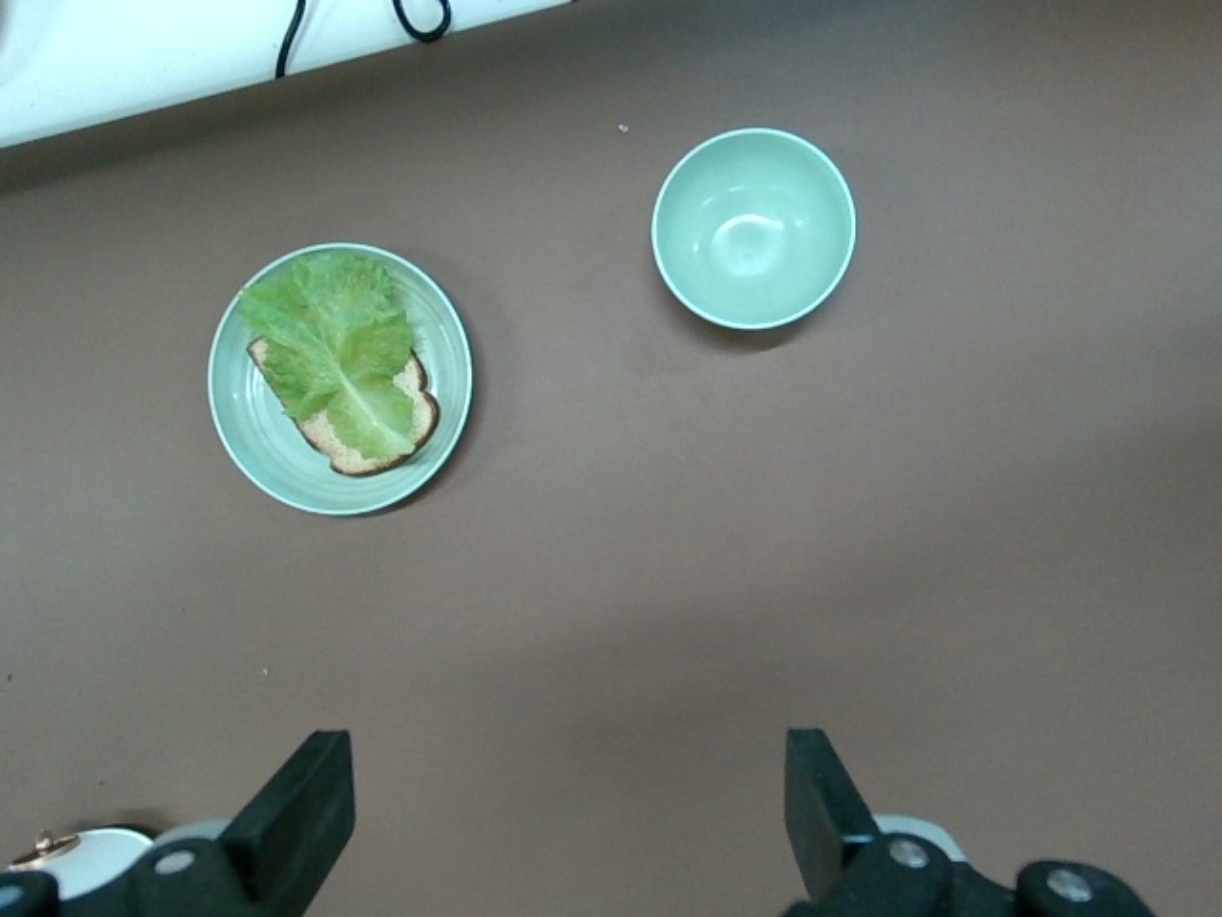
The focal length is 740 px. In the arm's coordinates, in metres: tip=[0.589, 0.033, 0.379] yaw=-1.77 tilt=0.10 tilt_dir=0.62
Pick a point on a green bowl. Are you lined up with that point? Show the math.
Green bowl: at (751, 228)
Spot straight below the gripper: (641, 538)
Gap right in the picture ≈ 0.083 m
Gap up in the picture ≈ 0.224 m
Picture right, in the arm's axes = (cos(yaw), sin(yaw)) = (cos(-1.77), sin(-1.77)) = (-0.198, -0.980)
Picture up, in the arm's axes = (-sin(yaw), cos(yaw)) = (0.980, -0.198)
Move = gap right · picture right + gap up · picture up = 0.083 · (-0.198, -0.980) + 0.224 · (0.980, -0.198) = (0.203, -0.126) m
New position = tip + move = (0.589, 0.033) + (0.203, -0.126) = (0.792, -0.093) m
Length of the move = √(0.203² + (-0.126)²) = 0.239 m
Lined up (within 0.02 m)? 0.239 ≥ 0.02, so no
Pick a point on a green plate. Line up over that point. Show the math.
Green plate: at (449, 365)
Spot straight below the gripper: (641, 538)
Gap right in the picture ≈ -0.141 m
Gap up in the picture ≈ 0.132 m
Picture right, in the arm's axes = (cos(yaw), sin(yaw)) = (cos(-1.77), sin(-1.77)) = (-0.198, -0.980)
Picture up, in the arm's axes = (-sin(yaw), cos(yaw)) = (0.980, -0.198)
Move = gap right · picture right + gap up · picture up = -0.141 · (-0.198, -0.980) + 0.132 · (0.980, -0.198) = (0.157, 0.112) m
New position = tip + move = (0.589, 0.033) + (0.157, 0.112) = (0.746, 0.145) m
Length of the move = √(0.157² + 0.112²) = 0.193 m
Lined up before moving (within 0.02 m)? 0.193 ≥ 0.02, so no
